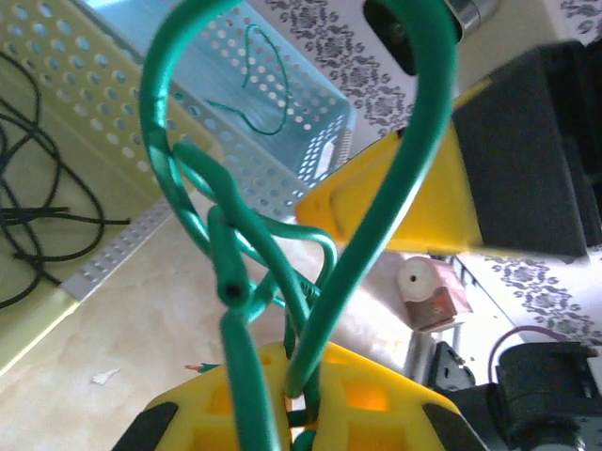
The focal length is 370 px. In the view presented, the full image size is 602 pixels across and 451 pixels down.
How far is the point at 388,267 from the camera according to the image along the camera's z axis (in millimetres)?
482

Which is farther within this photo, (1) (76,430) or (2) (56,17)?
(2) (56,17)

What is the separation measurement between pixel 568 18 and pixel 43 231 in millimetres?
584

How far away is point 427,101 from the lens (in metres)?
0.048

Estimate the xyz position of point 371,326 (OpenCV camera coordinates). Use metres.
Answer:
(0.082, 0.105, 0.397)

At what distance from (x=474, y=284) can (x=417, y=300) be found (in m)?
0.247

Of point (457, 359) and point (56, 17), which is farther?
point (457, 359)

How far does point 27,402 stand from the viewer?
0.189m

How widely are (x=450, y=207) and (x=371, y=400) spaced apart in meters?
0.051

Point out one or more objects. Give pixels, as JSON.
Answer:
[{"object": "green cable", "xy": [249, 376]}]

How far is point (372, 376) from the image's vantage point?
0.243ft

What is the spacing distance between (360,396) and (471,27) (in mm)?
137

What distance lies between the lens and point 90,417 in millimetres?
203

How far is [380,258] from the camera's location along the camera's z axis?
48.0cm

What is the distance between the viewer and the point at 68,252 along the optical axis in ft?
0.771

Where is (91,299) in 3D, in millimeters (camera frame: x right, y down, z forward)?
(-129, 45, 234)

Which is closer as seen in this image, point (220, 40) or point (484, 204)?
point (484, 204)

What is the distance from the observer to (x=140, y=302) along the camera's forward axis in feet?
0.830
